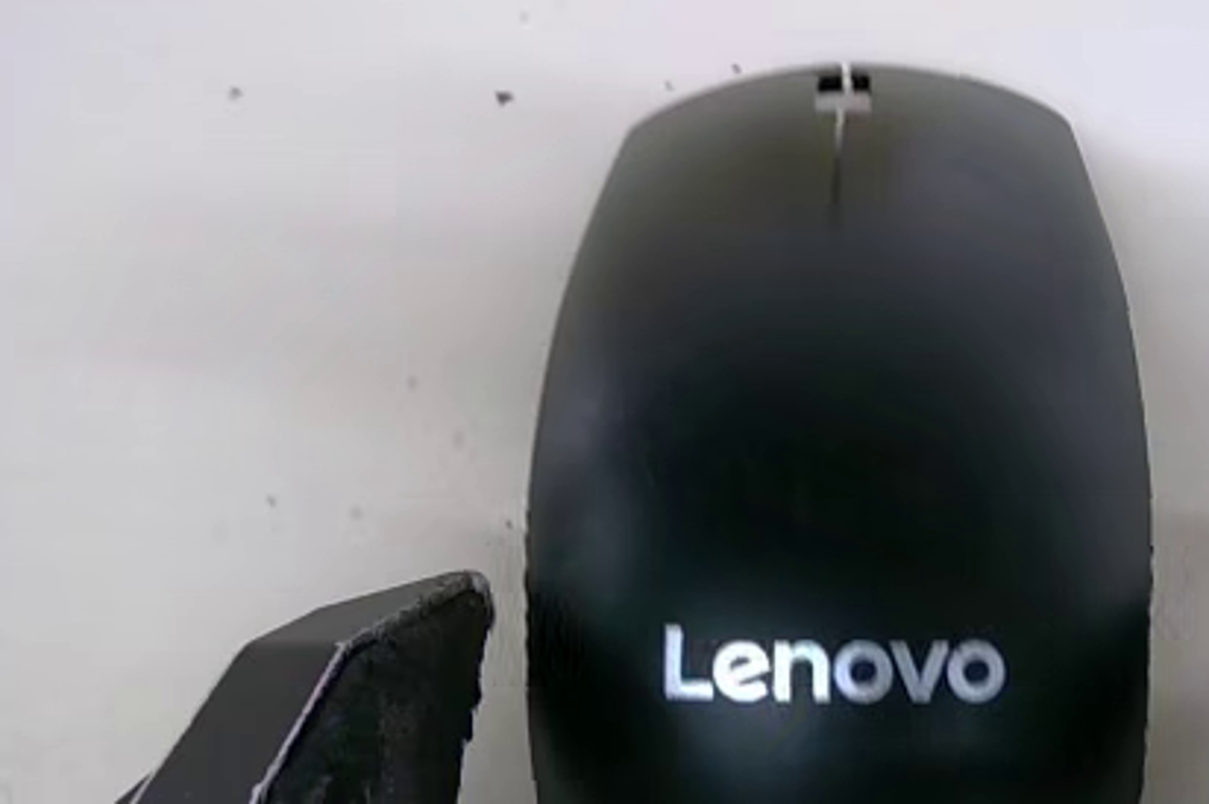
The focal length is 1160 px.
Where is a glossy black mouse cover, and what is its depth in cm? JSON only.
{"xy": [843, 635], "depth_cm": 8.8}
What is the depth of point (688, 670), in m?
0.089
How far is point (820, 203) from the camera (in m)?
0.110
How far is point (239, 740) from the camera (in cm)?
6.5
